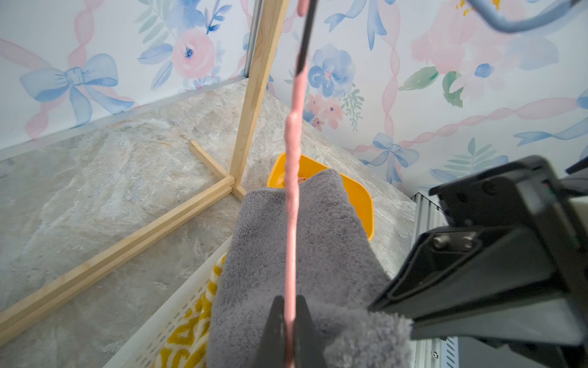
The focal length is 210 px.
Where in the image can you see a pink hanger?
[291,190]

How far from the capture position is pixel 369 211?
0.472 metres

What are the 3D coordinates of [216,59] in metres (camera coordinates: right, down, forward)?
(-0.228, -0.371, 0.639)

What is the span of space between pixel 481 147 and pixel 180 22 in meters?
0.823

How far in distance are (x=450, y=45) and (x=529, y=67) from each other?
0.158 meters

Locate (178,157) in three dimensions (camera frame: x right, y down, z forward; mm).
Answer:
(-242, -61, 449)

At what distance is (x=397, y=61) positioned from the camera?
0.553 meters

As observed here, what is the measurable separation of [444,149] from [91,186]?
2.754ft

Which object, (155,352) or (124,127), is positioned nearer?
(155,352)

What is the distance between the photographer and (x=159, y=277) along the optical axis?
1.013 ft

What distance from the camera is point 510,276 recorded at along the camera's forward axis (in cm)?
9.0

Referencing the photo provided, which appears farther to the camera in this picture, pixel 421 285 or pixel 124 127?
pixel 124 127

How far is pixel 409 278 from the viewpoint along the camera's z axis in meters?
0.120

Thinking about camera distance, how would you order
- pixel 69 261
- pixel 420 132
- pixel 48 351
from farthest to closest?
pixel 420 132, pixel 69 261, pixel 48 351

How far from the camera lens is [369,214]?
1.536 ft

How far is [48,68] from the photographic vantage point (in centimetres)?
34.7

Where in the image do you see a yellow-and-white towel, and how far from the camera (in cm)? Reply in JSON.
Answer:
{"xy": [190, 335], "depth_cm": 21.9}

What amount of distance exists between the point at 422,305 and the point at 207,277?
0.710 feet

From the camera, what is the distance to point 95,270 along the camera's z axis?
0.260 m
